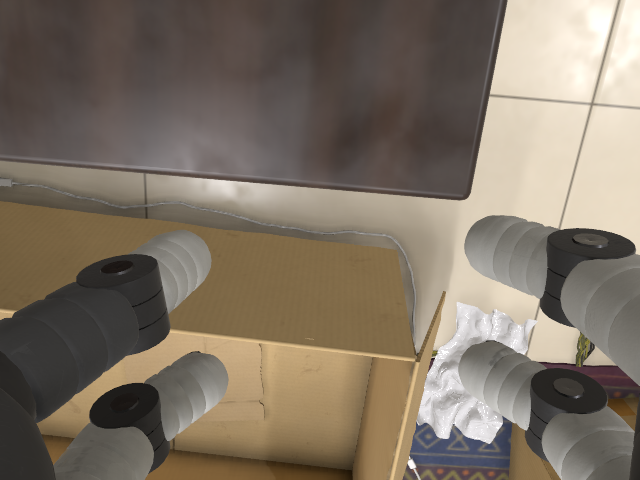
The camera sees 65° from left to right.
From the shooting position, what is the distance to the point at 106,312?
9.3 cm

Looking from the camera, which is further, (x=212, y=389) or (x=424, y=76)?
(x=424, y=76)

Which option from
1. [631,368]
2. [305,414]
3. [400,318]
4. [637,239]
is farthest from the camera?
[305,414]

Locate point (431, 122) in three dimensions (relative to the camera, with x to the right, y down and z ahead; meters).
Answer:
(0.051, -0.054, 0.229)

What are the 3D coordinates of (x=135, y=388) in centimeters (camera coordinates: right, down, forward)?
(-4.6, 3.7, 12.6)

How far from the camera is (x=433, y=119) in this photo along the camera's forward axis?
0.228 metres

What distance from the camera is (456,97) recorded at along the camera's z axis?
22.4 centimetres

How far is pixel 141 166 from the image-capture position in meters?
0.240

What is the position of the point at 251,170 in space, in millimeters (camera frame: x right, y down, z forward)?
(-33, -33, 239)

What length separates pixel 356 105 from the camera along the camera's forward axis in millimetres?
227

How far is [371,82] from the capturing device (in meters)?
0.223

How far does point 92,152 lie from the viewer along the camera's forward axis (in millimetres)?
238

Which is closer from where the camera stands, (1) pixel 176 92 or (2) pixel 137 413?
(2) pixel 137 413

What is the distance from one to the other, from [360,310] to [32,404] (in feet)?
1.613

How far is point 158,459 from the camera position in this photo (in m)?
0.122

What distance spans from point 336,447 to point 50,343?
85.2 cm

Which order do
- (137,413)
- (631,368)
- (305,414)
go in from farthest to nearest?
1. (305,414)
2. (137,413)
3. (631,368)

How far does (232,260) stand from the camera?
2.009 ft

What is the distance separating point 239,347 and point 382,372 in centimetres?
23.5

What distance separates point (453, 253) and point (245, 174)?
55.7 centimetres

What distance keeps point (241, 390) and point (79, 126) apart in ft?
2.162

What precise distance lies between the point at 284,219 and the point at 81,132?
50.1 cm
